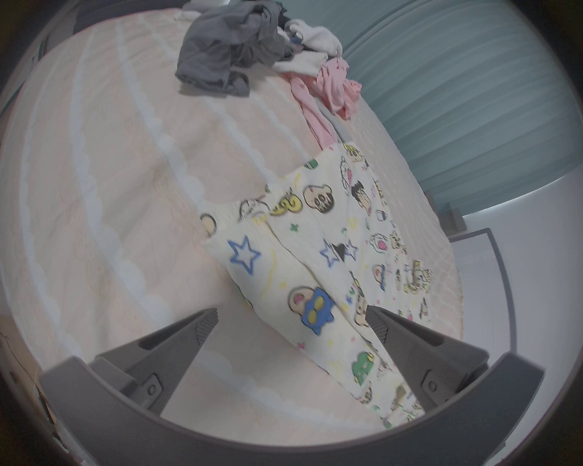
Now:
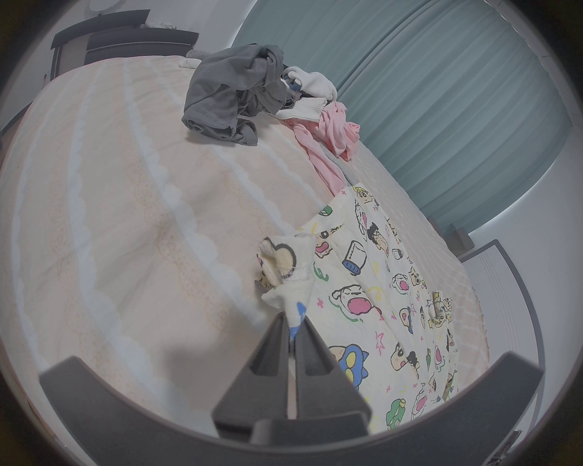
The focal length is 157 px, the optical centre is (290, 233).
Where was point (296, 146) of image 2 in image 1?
[290, 99]
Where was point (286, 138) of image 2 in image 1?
[280, 90]
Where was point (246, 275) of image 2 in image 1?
[228, 211]
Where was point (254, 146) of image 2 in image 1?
[246, 98]
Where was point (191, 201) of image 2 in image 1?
[183, 147]
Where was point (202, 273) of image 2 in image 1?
[191, 208]
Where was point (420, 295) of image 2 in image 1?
[398, 259]
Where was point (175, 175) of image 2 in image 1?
[168, 125]
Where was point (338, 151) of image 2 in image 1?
[334, 108]
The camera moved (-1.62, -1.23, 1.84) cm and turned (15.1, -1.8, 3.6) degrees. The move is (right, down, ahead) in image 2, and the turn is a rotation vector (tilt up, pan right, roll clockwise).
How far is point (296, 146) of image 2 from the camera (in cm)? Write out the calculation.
Match in image 1: (290, 99)
Lens distortion: too large to triangulate
Depth by eye ~ 28.1 cm
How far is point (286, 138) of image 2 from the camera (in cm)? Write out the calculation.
Match in image 1: (280, 90)
Lens distortion: too large to triangulate
Depth by eye ~ 27.8 cm
